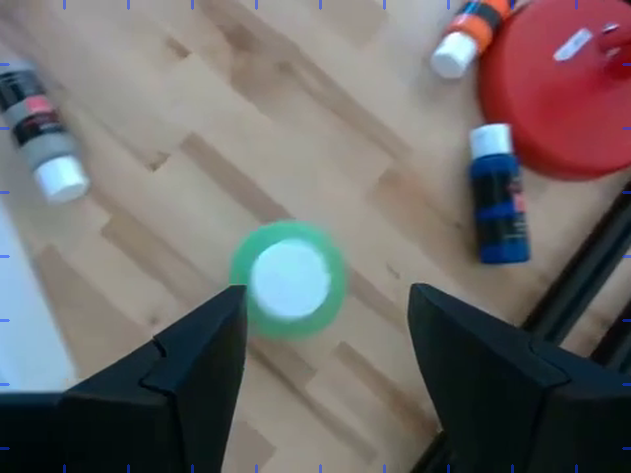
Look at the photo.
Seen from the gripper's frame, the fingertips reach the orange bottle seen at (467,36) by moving 11.2 centimetres right, 8.1 centimetres up and 24.4 centimetres forward.
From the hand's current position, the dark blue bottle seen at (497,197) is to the right.
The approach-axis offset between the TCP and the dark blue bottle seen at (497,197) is 18.9 centimetres.
